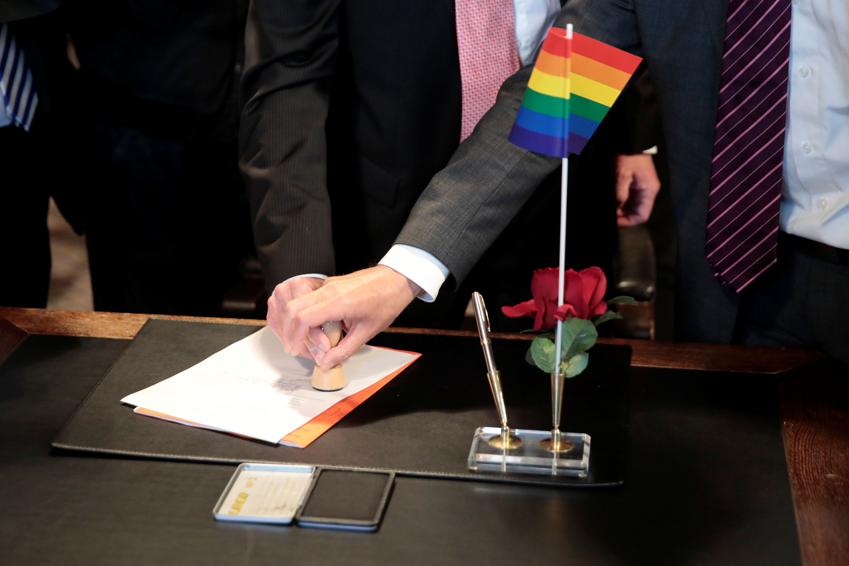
(1) Judging from the image, how far is the gold pen at [492, 376] from the desk pen set at [523, 440]? Reply in plain English.
Solution: About 6.8 cm, straight-line.
(2) What's the span of the desk pen set along its longest direction? Reply in plain English.
Solution: Looks like 18.3 cm.
(3) Could you tell me whether the desk pen set would fit into a gap 24 cm wide?
Solution: Yes
(4) Actual length of the open ink tin lid at [306, 495], please. Reply in plain English.
Solution: About 14.8 cm, I think.
(5) Need the black leather desk pad at [375, 425]'s length. Reply in plain English.
Solution: Looks like 53.8 cm.
